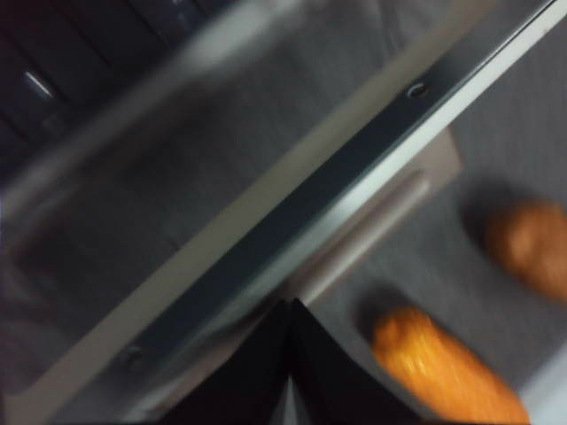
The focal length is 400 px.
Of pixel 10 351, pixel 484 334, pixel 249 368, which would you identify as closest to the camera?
pixel 249 368

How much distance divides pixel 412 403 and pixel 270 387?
9.80 inches

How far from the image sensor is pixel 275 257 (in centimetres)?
11.4

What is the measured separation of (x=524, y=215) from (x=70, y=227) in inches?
12.02

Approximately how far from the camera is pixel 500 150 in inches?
12.14

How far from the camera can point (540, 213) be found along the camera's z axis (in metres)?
0.268

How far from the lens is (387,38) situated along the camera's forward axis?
301mm

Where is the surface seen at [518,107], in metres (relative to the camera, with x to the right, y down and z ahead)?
(0.176, -0.081, 0.312)

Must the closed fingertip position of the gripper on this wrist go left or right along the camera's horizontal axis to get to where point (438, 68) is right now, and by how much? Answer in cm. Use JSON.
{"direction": "right", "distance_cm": 4.5}

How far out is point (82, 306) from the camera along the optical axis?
0.892ft

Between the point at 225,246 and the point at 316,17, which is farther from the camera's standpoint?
the point at 316,17

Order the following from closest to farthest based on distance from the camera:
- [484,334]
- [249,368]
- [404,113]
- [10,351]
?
1. [249,368]
2. [404,113]
3. [10,351]
4. [484,334]

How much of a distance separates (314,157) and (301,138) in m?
0.165

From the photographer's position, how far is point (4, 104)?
0.870ft

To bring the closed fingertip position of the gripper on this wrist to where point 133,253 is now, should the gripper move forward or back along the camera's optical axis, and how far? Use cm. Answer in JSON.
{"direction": "forward", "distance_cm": 15.3}

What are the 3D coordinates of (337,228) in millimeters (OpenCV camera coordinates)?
(14, 5, 123)

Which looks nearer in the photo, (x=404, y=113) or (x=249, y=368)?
(x=249, y=368)

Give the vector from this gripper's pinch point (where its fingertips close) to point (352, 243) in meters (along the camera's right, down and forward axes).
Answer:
(0.020, -0.020, 0.010)

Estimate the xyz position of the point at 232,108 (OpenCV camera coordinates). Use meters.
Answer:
(-0.041, -0.075, 0.286)

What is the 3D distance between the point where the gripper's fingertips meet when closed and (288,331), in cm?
1.9

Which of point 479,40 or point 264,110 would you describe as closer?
point 479,40

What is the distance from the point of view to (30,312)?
0.879 ft

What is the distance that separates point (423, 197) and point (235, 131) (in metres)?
0.176

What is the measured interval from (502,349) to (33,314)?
0.333m

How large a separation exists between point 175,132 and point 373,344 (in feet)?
0.676

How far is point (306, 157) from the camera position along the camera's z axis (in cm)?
13.0

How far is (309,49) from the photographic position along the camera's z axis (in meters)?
0.294
